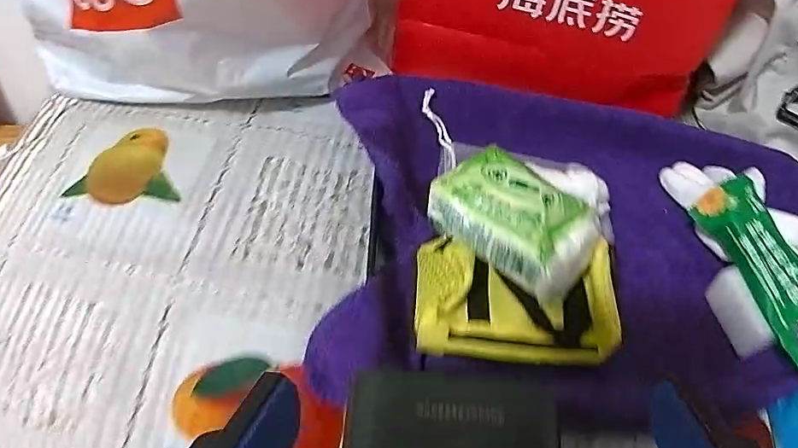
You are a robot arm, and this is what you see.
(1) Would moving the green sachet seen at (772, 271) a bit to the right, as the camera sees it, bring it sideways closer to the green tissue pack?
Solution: no
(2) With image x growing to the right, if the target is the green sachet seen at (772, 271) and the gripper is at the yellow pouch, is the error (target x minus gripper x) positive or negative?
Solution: positive
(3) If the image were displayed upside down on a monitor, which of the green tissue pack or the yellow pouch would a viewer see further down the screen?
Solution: the green tissue pack
